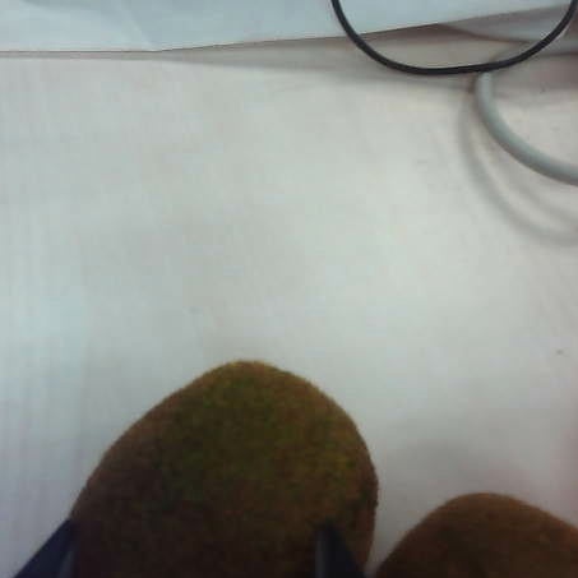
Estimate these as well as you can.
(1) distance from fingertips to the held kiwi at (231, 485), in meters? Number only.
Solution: 0.010
